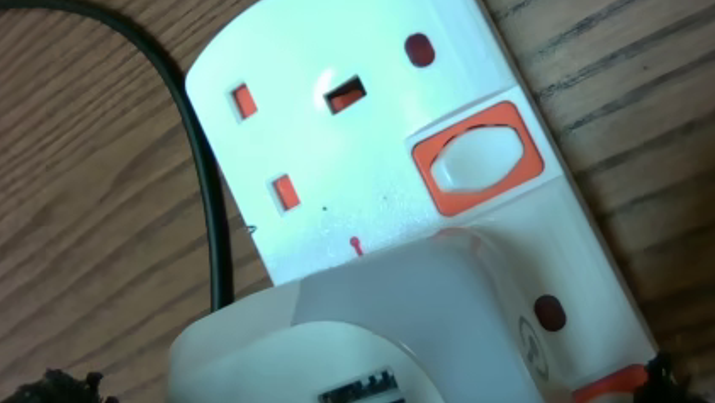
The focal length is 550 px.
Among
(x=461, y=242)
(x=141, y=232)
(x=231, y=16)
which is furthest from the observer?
(x=141, y=232)

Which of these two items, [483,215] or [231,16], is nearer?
[483,215]

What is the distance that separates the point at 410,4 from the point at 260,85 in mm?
36

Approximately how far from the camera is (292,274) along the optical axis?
0.120m

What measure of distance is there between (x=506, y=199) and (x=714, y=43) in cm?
5.2

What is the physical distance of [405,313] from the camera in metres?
0.076

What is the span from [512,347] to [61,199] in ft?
0.535

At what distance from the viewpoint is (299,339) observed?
3.21 inches

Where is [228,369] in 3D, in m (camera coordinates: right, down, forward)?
(-0.020, 0.027, 0.087)

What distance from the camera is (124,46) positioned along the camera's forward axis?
166 mm

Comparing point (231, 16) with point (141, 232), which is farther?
point (141, 232)

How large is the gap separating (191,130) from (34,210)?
0.076 m

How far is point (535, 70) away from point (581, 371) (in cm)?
6.3

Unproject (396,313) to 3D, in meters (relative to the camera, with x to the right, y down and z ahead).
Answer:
(0.005, 0.016, 0.076)

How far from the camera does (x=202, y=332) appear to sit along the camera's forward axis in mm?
97

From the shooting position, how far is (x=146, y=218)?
0.169 meters

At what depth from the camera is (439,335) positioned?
74 millimetres

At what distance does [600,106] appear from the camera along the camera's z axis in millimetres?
115

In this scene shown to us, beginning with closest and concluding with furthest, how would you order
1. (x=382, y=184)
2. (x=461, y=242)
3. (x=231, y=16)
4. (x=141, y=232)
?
(x=461, y=242)
(x=382, y=184)
(x=231, y=16)
(x=141, y=232)

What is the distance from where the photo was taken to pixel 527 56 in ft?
0.393

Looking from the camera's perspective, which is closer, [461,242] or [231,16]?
[461,242]

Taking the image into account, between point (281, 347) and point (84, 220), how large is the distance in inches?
4.96

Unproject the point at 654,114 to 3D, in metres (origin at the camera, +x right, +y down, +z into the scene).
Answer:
(0.061, -0.018, 0.111)
